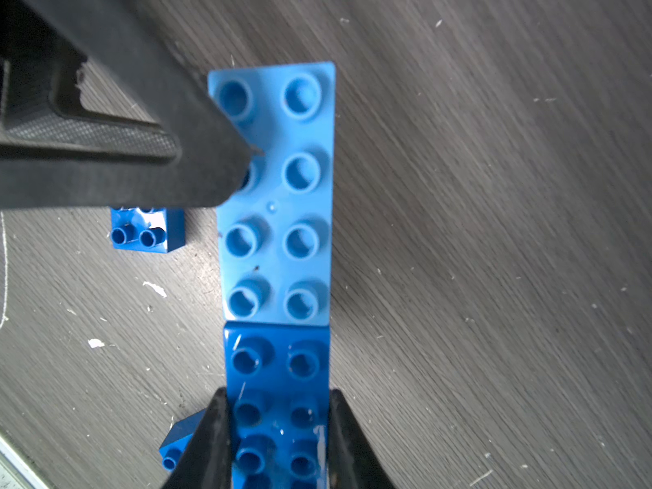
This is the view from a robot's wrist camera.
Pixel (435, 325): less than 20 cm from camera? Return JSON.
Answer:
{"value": true}
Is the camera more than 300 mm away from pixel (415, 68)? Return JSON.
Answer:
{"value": false}
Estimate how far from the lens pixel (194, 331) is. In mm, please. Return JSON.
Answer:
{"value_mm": 161}
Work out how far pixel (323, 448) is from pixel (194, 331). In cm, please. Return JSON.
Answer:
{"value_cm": 11.4}
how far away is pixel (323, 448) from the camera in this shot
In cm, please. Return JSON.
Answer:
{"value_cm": 8.0}
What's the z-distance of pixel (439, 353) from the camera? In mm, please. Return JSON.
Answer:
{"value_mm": 163}
